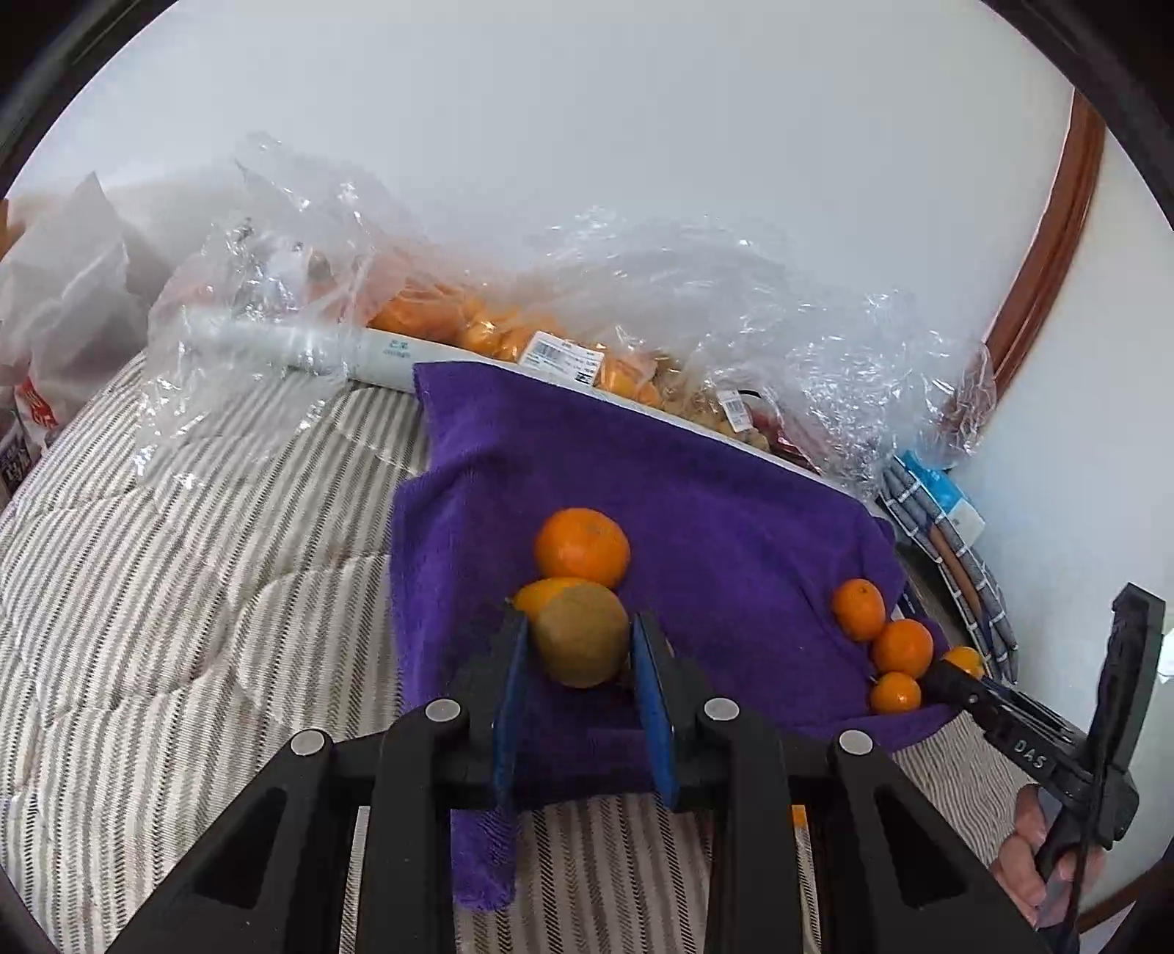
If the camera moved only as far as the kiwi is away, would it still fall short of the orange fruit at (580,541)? yes
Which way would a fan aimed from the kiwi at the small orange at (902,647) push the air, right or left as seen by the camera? right
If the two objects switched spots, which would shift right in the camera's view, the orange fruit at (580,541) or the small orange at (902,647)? the orange fruit
